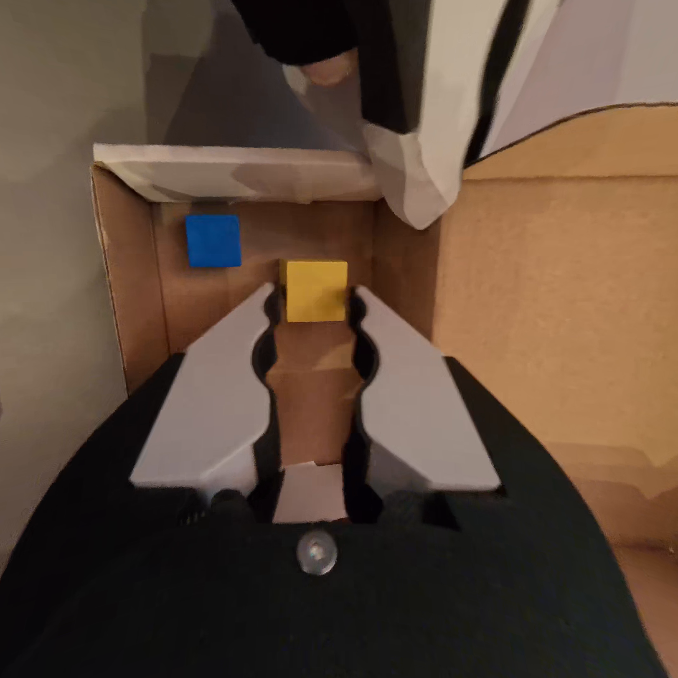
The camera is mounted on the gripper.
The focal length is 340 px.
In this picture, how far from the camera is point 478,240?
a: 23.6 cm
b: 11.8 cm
b
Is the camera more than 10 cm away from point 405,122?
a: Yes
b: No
b
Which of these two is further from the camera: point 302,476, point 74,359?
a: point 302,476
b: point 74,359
a
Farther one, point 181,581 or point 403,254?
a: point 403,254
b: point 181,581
a
